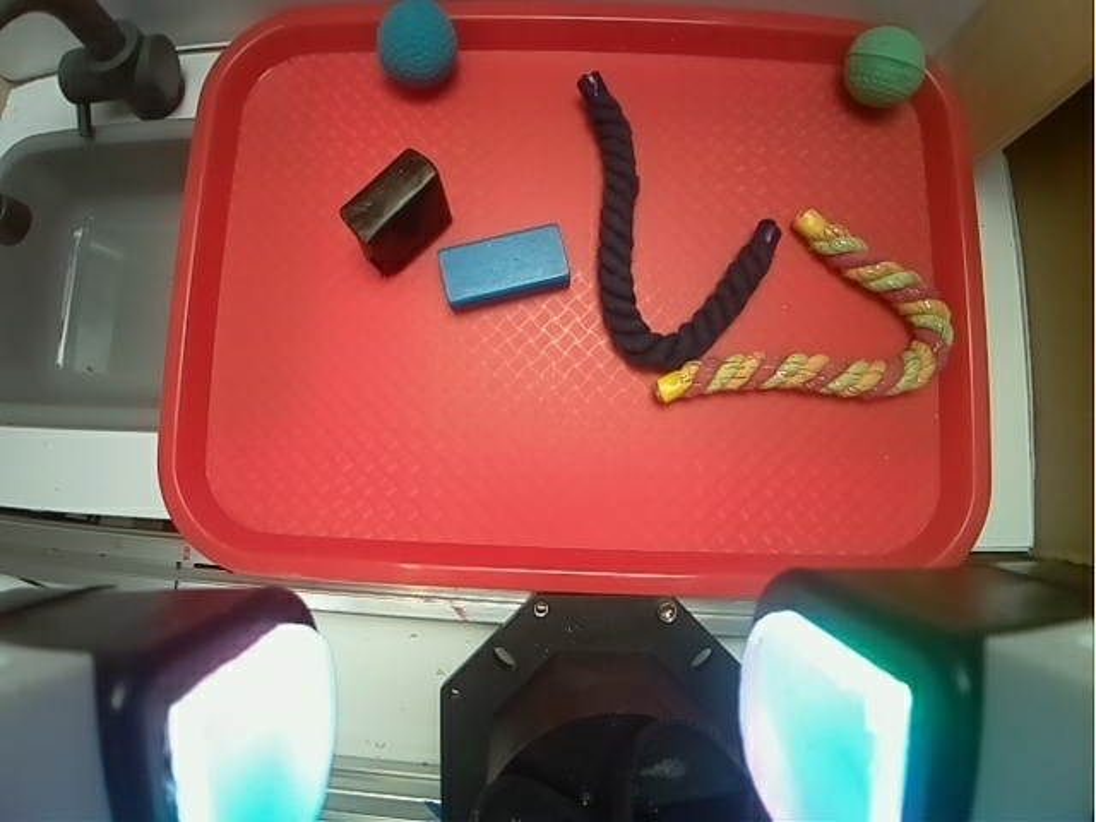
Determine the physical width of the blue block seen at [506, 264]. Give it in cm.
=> 3.2 cm
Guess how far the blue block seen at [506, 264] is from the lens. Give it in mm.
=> Roughly 284 mm from the viewpoint.
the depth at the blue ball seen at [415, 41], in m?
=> It's 0.280 m away.
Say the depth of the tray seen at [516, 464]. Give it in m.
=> Its depth is about 0.287 m.
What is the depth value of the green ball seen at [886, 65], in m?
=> Estimated at 0.268 m.
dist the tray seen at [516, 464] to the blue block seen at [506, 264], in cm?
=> 10.1 cm or so.
